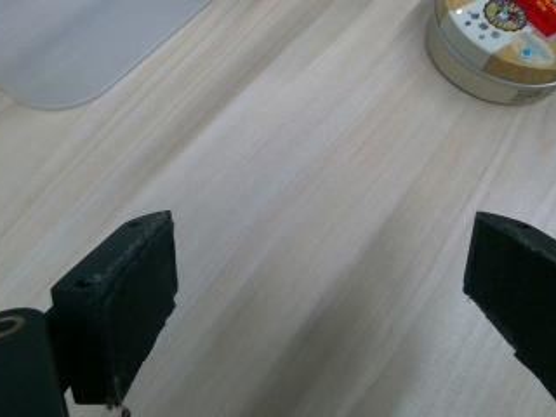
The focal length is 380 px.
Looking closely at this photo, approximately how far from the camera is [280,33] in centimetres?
17.8

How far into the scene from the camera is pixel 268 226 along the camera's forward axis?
0.146 m

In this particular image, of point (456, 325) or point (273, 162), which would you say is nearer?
point (456, 325)

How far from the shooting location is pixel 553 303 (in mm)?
69

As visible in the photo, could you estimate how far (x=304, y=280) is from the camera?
0.455 ft

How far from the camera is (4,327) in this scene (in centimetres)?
6.3

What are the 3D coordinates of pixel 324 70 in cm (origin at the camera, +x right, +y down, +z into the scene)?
(2.1, -6.3, 17.1)

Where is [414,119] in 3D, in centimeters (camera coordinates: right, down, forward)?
(5.9, -3.9, 16.2)

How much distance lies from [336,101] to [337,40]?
3.4 cm

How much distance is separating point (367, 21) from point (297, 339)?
15.0cm

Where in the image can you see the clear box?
(51, 44)

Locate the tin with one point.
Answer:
(518,44)

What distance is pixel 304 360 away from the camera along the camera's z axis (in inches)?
5.11

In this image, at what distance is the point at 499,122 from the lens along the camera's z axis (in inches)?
6.38

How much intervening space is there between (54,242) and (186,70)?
0.296 feet

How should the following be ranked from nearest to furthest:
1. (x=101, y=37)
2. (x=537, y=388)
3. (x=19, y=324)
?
(x=19, y=324), (x=537, y=388), (x=101, y=37)

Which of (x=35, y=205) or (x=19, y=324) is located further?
(x=35, y=205)

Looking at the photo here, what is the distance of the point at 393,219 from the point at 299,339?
0.058 meters

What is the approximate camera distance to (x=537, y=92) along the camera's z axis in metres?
0.156
